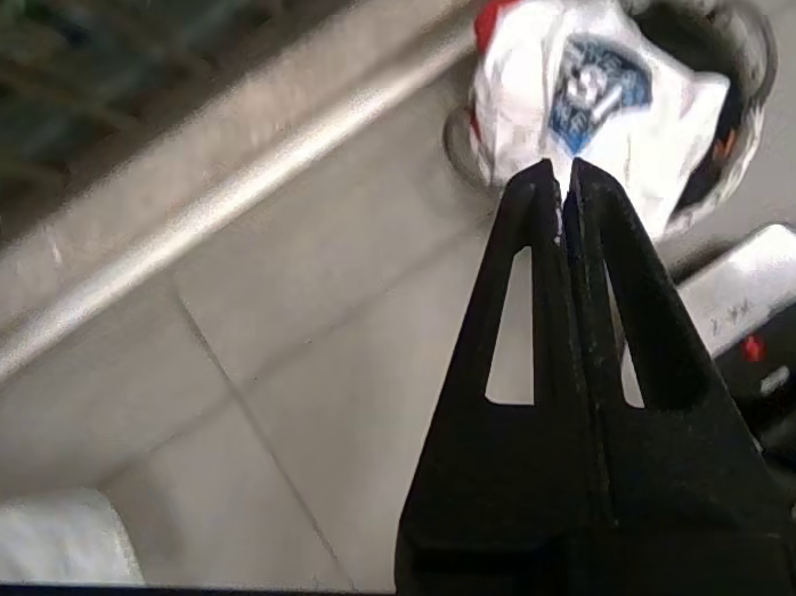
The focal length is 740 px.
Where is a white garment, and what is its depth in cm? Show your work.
Position in the image: (587, 96)
Opposite edges: (481, 63), (710, 142)
Span in pixels = sqrt((710 - 481)**2 + (142 - 63)**2) = 242 px
True span ~ 30.4 cm
Distance = focal length * true span / span in pixels = 740 * 30.4 / 242 = 93.0 cm
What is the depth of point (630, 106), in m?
0.886
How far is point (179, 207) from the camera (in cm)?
113.5
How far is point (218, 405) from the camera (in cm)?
129.0
